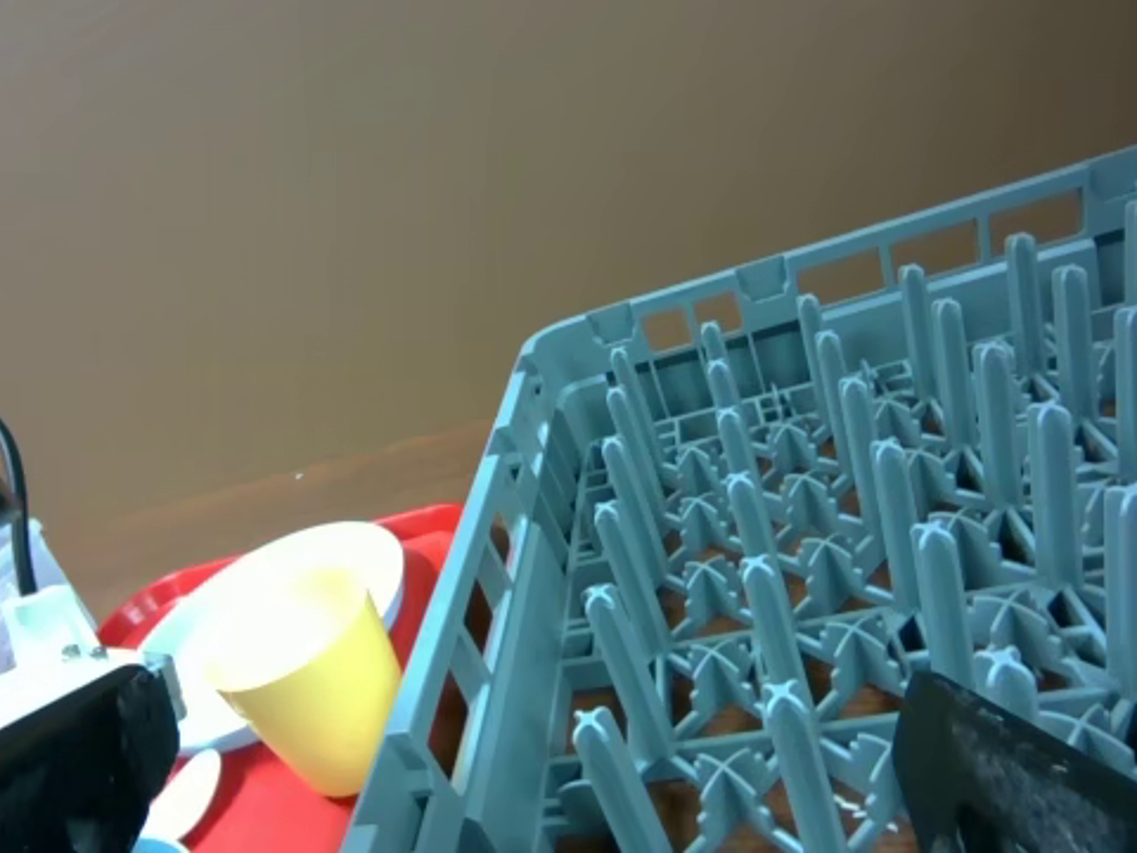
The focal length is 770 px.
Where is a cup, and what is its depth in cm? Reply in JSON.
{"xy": [323, 674], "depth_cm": 30.1}
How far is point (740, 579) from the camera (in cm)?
35.4
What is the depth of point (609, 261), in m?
0.60
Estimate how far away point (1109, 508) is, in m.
0.24
